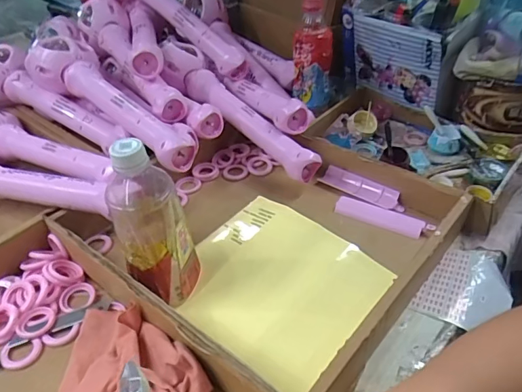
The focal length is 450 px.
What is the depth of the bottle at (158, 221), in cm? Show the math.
Edge pixels: (125, 137), (178, 306)
Real size ≈ 17.4 cm
Size in pixels = √((178 - 125)² + (306 - 137)²) = 177 px
Distance from the camera = focal length × real size / size in pixels = 450 × 17.4 / 177 = 44.2 cm
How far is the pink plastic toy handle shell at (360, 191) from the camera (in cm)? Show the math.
Edge pixels: (320, 177), (403, 209)
Real size ≈ 12.4 cm
Size in pixels = √((403 - 320)² + (209 - 177)²) = 89 px
Distance from the camera = focal length × real size / size in pixels = 450 × 12.4 / 89 = 62.7 cm
